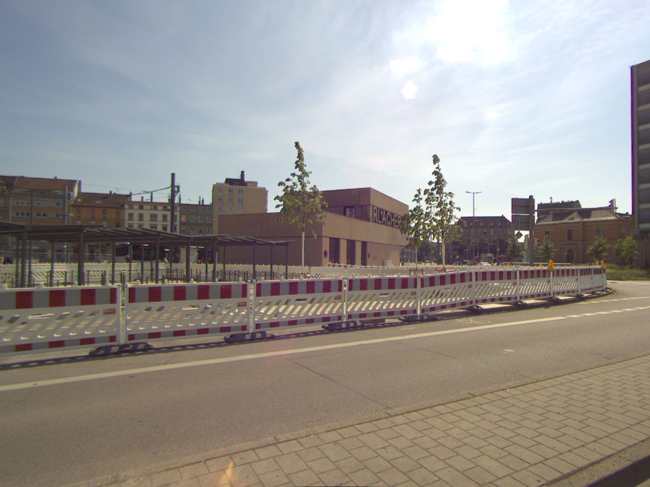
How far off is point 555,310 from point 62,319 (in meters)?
13.2

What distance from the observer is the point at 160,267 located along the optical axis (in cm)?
2754

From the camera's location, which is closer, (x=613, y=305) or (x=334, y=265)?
(x=613, y=305)

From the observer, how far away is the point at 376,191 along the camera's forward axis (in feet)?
122

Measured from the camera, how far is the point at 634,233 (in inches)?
2806

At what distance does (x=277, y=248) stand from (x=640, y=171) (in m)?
78.9

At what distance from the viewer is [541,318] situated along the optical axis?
362 inches

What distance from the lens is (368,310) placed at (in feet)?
30.3

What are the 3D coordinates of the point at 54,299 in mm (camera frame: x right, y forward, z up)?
(-4142, 6287, -823)

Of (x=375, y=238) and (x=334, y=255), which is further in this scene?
(x=375, y=238)

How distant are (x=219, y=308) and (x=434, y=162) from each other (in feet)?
37.6

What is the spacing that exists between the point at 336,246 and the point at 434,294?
561 inches

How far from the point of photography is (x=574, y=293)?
14626 millimetres

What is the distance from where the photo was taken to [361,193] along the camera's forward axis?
3559 centimetres

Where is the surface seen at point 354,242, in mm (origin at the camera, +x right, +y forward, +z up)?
(2354, 32355, 57)

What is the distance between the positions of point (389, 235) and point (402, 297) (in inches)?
1069

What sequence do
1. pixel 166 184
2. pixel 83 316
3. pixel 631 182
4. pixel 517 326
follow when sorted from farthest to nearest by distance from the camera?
pixel 631 182 > pixel 166 184 > pixel 83 316 > pixel 517 326

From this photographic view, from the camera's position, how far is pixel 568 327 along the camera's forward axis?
7863mm

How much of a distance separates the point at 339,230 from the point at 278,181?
14.6m

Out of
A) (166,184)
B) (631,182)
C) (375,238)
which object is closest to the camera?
(166,184)

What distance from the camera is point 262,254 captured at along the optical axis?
2917 cm

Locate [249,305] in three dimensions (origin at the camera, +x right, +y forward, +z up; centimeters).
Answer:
(-242, 1285, -191)

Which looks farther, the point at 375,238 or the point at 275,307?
the point at 375,238
